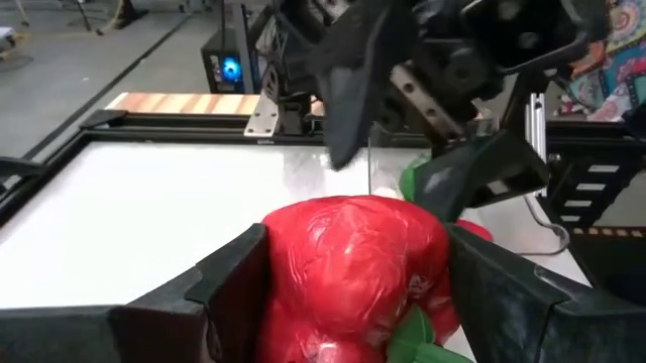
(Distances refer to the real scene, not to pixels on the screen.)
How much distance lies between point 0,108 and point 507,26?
3225mm

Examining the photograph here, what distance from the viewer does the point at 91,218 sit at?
429mm

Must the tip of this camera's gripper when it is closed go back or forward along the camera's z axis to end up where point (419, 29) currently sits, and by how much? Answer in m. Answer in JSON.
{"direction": "forward", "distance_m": 0.055}

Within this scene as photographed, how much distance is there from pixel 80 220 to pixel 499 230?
54.5 centimetres

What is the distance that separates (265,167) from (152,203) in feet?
0.546

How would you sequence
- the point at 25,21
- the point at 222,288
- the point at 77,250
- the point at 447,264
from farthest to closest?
the point at 25,21 > the point at 77,250 > the point at 447,264 > the point at 222,288

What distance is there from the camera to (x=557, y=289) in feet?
0.207

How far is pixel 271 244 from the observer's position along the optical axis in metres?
0.094

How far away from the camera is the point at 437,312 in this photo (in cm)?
9.1

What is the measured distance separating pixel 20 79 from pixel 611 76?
435.2 centimetres

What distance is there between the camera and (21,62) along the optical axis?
2.887 m

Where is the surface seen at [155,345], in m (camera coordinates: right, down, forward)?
(-0.024, 0.023, 0.046)

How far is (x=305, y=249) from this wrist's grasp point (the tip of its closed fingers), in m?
0.032

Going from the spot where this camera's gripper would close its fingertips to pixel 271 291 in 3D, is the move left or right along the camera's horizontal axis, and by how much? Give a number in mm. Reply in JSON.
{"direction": "left", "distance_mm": 26}

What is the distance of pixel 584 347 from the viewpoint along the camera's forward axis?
2.05 inches

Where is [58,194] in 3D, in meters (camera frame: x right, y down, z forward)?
(-0.384, 0.014, 0.463)

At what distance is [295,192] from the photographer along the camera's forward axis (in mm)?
469

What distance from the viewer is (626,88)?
6.418 feet

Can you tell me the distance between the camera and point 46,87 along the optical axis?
252.7 cm

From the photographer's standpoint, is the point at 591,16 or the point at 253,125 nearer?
the point at 591,16

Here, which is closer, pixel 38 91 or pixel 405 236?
pixel 405 236

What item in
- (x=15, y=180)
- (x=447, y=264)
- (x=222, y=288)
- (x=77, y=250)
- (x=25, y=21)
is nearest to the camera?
(x=222, y=288)

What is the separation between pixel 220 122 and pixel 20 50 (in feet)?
12.570

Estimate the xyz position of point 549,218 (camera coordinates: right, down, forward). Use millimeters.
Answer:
(294, 45, 427)

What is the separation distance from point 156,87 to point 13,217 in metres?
2.427

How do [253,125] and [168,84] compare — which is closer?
[253,125]

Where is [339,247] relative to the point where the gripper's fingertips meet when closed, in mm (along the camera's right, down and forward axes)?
(-7, -4, -32)
